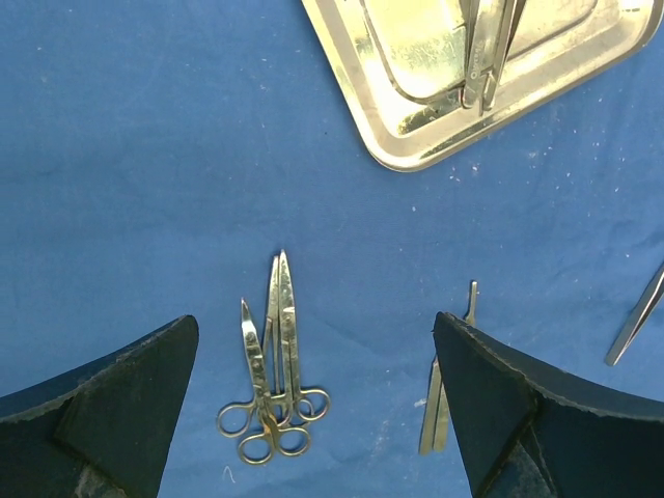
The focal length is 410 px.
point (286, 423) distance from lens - 297 millimetres.
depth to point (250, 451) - 298 millimetres.
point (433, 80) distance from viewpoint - 263 millimetres.
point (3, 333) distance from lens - 232 millimetres.
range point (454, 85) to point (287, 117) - 114 millimetres.
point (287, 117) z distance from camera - 246 millimetres.
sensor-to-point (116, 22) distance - 211 millimetres.
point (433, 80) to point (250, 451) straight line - 292 millimetres.
